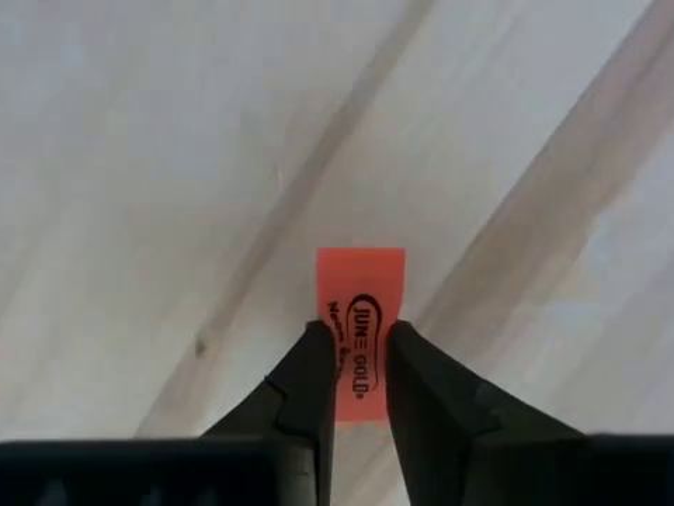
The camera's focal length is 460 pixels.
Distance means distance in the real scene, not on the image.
The Euclidean distance from the point at <179, 190> to the point at <567, 370> measures 4.7 inches.
The Euclidean distance from the point at <386, 364> to the point at <150, 234> measures 2.7 inches.
The Euclidean distance from the point at <594, 347> to the point at <245, 61> measures 4.8 inches.
In this image, the depth of the point at <179, 190> is roughly 4.4 inches.
Looking at the point at <245, 61> and the point at <567, 370>, the one further back is the point at <567, 370>.
The point at <594, 347> lies at roughly 5.2 inches from the camera.
Along the camera's viewing axis, the point at <229, 26> is 4.1 inches out.
